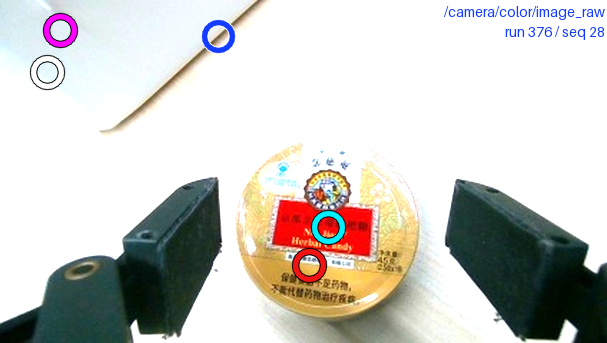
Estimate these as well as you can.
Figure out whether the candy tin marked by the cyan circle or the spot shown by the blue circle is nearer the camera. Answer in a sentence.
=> The candy tin marked by the cyan circle sits closer.
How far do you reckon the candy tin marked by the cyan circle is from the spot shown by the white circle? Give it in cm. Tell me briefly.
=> roughly 12.6 centimeters
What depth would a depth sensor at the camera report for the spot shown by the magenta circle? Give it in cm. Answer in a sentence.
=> The camera is 11.7 centimeters from the spot shown by the magenta circle.
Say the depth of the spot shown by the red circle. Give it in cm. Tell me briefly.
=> Close to 11.2 centimeters.
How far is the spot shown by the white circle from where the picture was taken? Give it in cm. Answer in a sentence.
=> It's roughly 12.3 centimeters from the lens.
